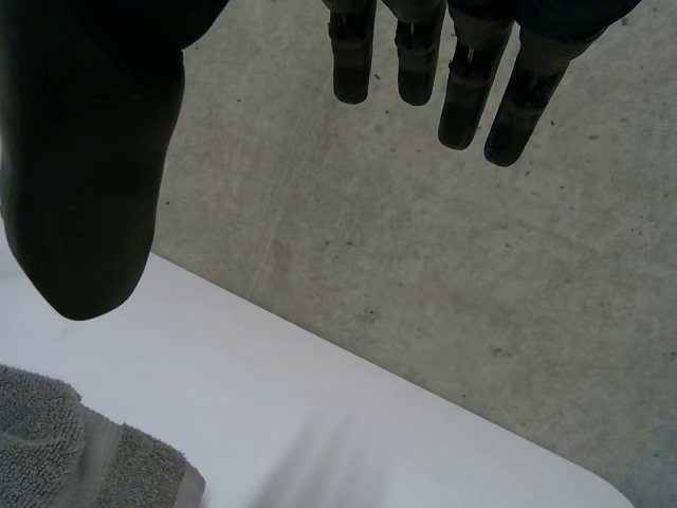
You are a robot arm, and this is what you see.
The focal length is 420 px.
### Could you work out the distance between the spot at pixel [354, 345] and the spot at pixel [248, 69], in metres? Number only.
0.498

### So how much further back is the spot at pixel [248, 69] than the spot at pixel [623, 400], then, in metres? Number only.
0.103

### What's the additional depth of the spot at pixel [319, 118] compared with the spot at pixel [626, 183], in metres? Number only.
0.109

